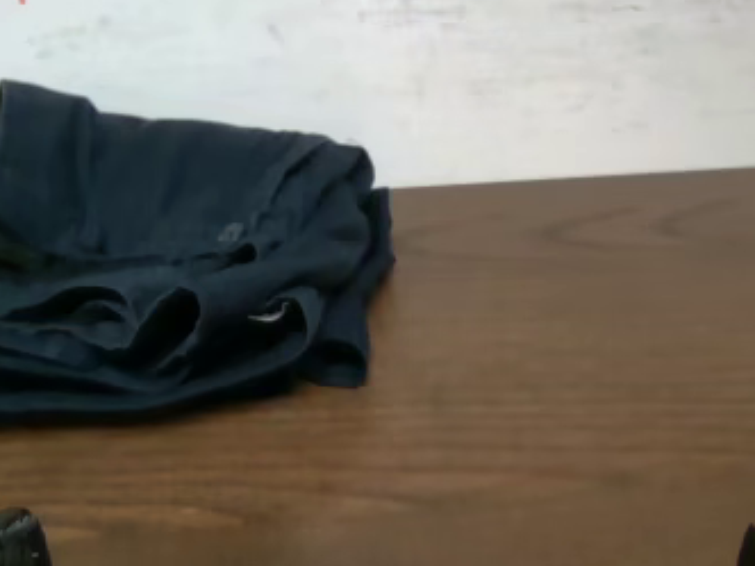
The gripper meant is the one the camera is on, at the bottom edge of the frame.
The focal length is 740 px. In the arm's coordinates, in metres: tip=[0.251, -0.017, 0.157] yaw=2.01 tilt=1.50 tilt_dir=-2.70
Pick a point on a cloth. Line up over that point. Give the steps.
Cloth: pixel (26, 267)
Going straight down, the gripper lands: below the picture
Gap right in the picture ≈ -0.201 m
Gap up in the picture ≈ 0.282 m
Picture right, in the arm's axes = (cos(yaw), sin(yaw)) = (cos(2.01), sin(2.01)) = (-0.425, 0.905)
Picture up, in the arm's axes = (-sin(yaw), cos(yaw)) = (-0.905, -0.425)
Move = gap right · picture right + gap up · picture up = -0.201 · (-0.425, 0.905) + 0.282 · (-0.905, -0.425) = (-0.170, -0.302) m
New position = tip + move = (0.251, -0.017) + (-0.170, -0.302) = (0.081, -0.319) m
Length of the move = √((-0.170)² + (-0.302)²) = 0.347 m
Lined up before moving (within 0.02 m)? 0.347 ≥ 0.02, so no
